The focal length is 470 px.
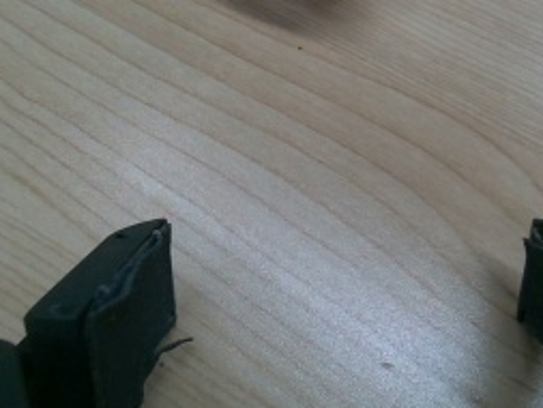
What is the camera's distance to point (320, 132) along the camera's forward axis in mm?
126

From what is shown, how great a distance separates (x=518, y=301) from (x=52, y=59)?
0.144 metres

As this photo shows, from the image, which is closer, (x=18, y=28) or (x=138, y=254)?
(x=138, y=254)

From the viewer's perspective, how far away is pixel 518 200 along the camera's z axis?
0.112 m

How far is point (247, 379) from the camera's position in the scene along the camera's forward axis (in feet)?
0.320

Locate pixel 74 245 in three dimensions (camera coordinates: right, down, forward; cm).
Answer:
(-4.7, 1.0, 11.5)

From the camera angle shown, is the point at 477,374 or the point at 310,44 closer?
the point at 477,374

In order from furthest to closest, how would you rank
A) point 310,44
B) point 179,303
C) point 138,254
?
point 310,44 > point 179,303 > point 138,254

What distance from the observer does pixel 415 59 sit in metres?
0.136

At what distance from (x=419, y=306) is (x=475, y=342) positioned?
1.4 centimetres

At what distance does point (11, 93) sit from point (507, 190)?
13.9 cm

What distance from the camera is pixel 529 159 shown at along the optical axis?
0.384ft

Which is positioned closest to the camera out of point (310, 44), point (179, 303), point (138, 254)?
point (138, 254)

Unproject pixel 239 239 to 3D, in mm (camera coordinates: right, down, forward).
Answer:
(-7, 9, 113)

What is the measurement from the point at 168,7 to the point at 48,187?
0.069 meters

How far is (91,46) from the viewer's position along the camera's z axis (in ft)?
0.481

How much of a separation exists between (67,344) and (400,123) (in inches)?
3.81

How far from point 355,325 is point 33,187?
88mm

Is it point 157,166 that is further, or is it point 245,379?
point 157,166

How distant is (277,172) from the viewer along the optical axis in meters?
0.121

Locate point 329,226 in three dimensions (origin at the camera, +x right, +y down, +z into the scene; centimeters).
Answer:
(1.4, 0.6, 11.2)

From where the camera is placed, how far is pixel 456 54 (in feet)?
0.443

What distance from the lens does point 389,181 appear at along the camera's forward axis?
11.7 cm
